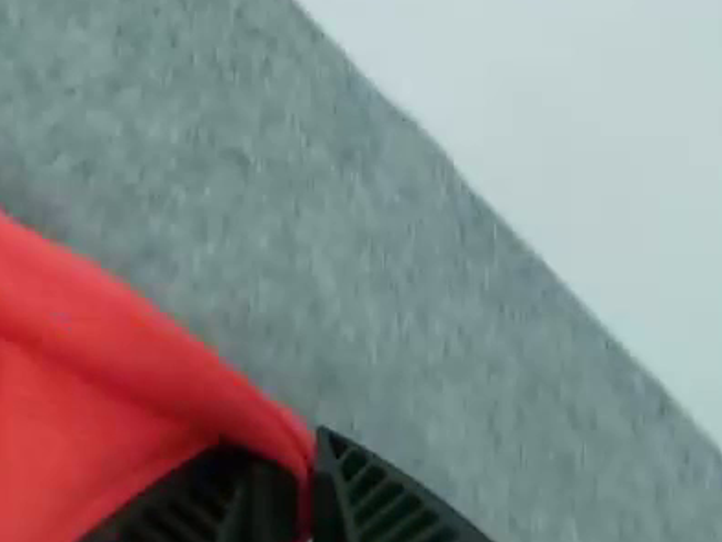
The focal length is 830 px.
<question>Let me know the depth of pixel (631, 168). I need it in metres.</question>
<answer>0.389 m</answer>
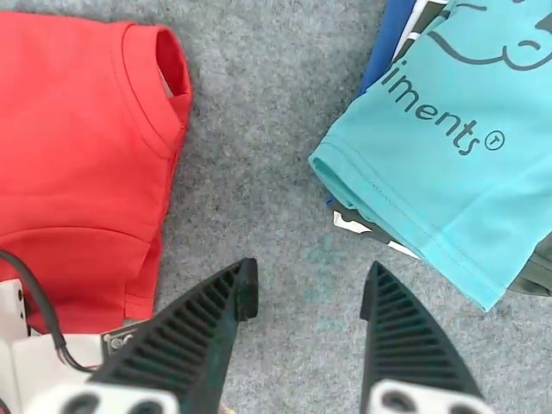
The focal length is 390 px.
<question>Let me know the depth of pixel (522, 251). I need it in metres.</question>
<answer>0.225 m</answer>
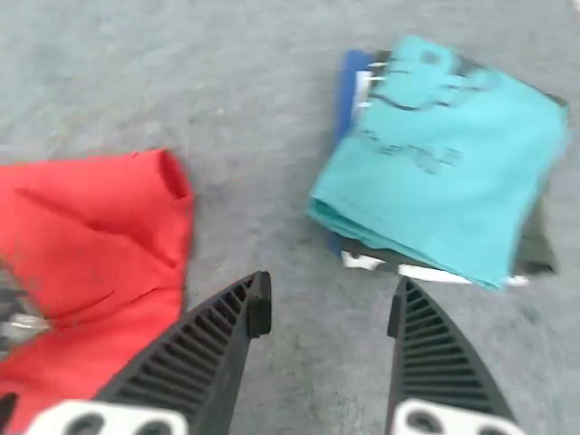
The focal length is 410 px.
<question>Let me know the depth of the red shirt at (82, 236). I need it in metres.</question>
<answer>0.280 m</answer>
